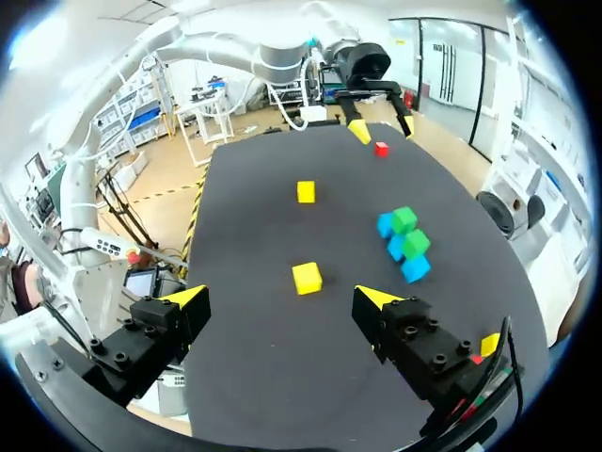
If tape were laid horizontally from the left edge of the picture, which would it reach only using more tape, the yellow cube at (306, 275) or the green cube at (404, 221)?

the green cube

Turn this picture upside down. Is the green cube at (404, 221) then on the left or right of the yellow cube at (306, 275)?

left

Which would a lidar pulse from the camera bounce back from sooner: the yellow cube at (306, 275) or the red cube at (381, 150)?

the yellow cube

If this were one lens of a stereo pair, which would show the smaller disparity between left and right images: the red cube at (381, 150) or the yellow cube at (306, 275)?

the red cube

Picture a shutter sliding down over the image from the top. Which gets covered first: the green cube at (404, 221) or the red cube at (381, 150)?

the red cube

